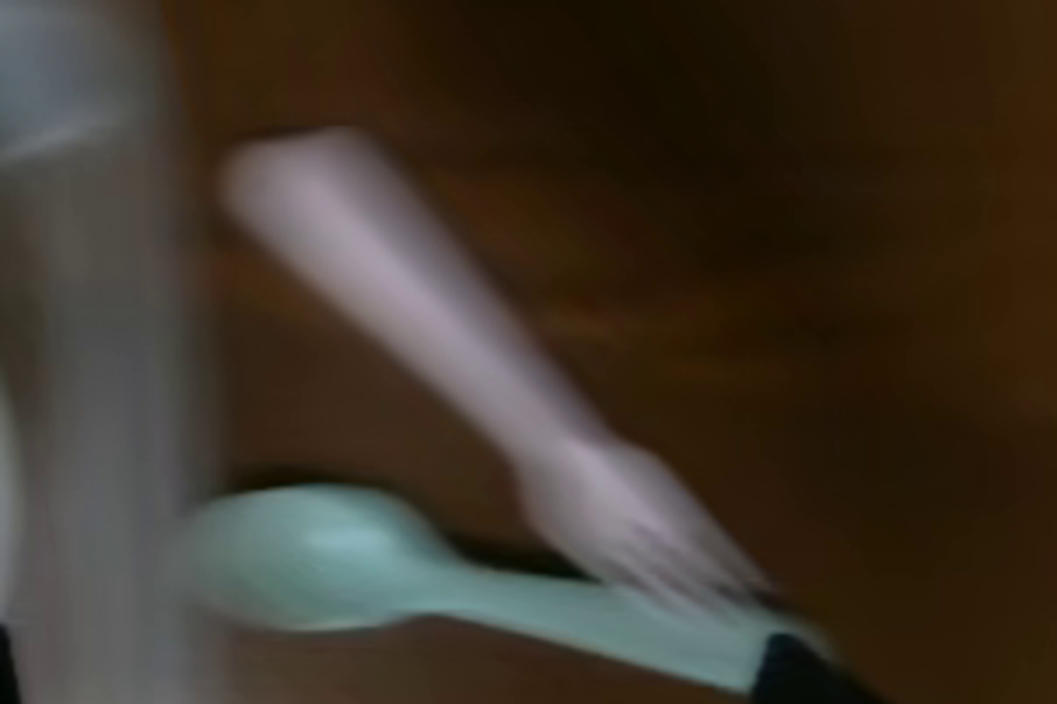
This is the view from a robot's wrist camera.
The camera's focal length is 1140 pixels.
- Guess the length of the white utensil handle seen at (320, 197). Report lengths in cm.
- Maybe 11.0 cm.
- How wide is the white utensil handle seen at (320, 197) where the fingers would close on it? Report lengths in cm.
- Just about 3.0 cm.
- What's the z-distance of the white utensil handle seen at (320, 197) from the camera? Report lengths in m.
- Roughly 0.279 m.
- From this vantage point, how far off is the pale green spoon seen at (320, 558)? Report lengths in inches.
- The pale green spoon seen at (320, 558) sits about 10.6 in away.
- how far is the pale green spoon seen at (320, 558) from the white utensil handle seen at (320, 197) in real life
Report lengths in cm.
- Approximately 8.7 cm.
